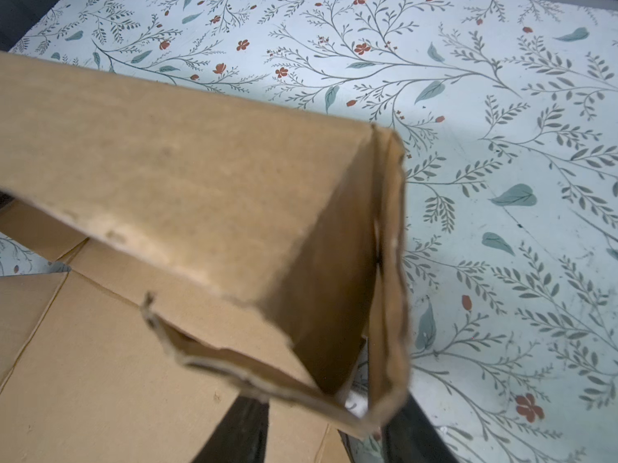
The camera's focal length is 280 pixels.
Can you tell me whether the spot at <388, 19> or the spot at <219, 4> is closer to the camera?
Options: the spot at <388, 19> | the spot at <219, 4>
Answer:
the spot at <388, 19>
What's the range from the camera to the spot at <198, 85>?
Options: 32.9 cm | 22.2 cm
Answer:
32.9 cm
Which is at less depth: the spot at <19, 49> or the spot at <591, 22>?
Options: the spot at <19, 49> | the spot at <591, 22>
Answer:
the spot at <591, 22>
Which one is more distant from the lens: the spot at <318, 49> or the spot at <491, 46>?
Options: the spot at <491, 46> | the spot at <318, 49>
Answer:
the spot at <318, 49>
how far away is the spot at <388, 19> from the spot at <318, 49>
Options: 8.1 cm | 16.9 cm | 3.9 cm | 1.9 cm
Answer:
8.1 cm
